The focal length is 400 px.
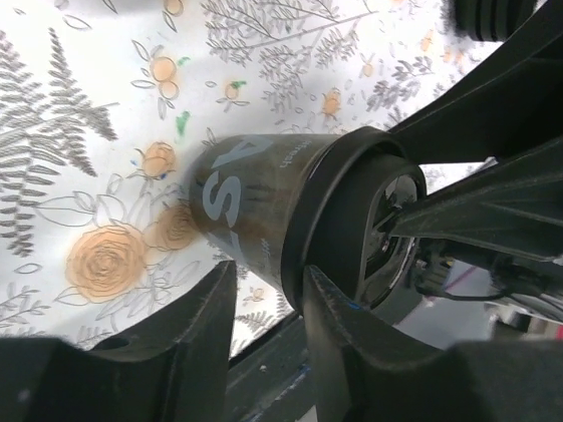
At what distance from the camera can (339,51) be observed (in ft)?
0.914

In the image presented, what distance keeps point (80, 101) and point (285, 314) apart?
214 mm

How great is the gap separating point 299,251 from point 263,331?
17.6cm

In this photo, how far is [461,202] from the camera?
156mm

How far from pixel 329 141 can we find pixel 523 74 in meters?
0.086

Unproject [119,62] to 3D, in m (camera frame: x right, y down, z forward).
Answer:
(-0.072, -0.066, 0.175)

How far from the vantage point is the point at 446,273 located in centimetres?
51.6

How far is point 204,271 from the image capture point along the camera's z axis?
241 mm

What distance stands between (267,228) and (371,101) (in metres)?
0.205

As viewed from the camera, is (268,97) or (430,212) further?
(268,97)

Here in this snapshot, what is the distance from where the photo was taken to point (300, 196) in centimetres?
14.5

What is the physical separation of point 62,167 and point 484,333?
90.5cm

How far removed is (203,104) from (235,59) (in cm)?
3.2

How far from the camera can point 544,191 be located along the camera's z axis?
0.159 metres

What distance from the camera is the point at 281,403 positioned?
0.342 m

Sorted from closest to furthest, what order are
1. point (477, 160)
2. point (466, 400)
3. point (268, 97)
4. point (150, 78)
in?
point (466, 400), point (150, 78), point (477, 160), point (268, 97)

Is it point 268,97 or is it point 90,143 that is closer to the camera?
point 90,143

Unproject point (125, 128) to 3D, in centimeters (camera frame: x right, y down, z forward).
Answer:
(-7.3, -3.9, 18.5)

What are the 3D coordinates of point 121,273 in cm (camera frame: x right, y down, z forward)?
(-8.3, 3.2, 20.2)

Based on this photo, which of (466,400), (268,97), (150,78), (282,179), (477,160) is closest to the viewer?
(466,400)

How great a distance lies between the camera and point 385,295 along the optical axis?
175 millimetres

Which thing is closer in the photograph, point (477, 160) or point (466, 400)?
point (466, 400)

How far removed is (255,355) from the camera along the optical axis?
0.997ft
